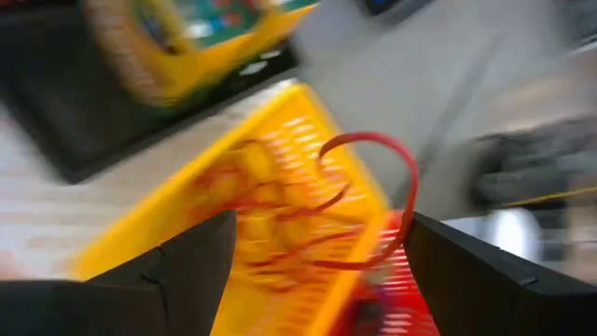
<question>Euclidean distance, fingertips → the yellow bin seen at (x=270, y=195)? No need to be exact.</question>
<answer>~12 centimetres</answer>
